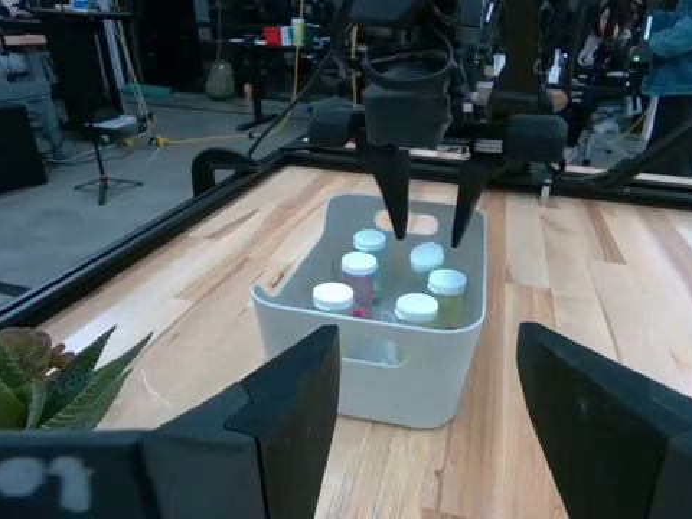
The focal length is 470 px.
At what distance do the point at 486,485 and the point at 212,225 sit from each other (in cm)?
43.9

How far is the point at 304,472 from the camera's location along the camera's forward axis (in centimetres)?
7.9

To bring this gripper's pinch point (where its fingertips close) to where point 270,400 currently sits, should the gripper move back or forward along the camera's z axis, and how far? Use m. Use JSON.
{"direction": "back", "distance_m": 0.037}

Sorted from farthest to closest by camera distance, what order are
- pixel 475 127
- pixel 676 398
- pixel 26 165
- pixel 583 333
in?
pixel 26 165 → pixel 583 333 → pixel 475 127 → pixel 676 398

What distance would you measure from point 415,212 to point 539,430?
0.360m

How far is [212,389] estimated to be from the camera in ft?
1.089

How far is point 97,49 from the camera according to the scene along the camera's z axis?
3.845 metres

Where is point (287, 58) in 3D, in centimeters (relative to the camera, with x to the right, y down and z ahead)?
(-57.4, -202.6, 478.8)

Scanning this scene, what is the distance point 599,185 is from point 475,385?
0.513 m

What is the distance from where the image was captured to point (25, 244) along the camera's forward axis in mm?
2764

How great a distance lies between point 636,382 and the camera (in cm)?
6.9

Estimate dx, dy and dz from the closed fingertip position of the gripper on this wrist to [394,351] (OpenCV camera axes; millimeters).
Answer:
(9, 36, 178)

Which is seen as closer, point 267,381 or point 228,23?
point 267,381

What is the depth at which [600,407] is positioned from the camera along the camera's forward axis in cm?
6.7

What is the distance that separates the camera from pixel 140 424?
0.999 feet

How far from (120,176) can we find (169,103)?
1958 mm

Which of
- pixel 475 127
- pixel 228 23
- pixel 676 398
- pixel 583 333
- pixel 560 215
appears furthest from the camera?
pixel 228 23

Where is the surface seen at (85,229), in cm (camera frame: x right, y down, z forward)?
(-154.7, -17.6, 294.5)

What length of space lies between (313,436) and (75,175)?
4.354 meters

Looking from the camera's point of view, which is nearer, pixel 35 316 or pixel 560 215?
pixel 35 316

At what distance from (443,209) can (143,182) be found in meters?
3.676

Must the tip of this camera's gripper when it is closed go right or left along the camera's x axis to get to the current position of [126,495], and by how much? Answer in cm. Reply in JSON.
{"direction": "left", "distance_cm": 3.8}

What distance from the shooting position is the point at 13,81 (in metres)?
3.582

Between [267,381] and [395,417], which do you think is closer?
[267,381]

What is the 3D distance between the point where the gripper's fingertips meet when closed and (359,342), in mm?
181

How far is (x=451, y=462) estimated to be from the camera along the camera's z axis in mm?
274

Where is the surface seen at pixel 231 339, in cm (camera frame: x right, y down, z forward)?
(-9.0, 6.4, 38.2)
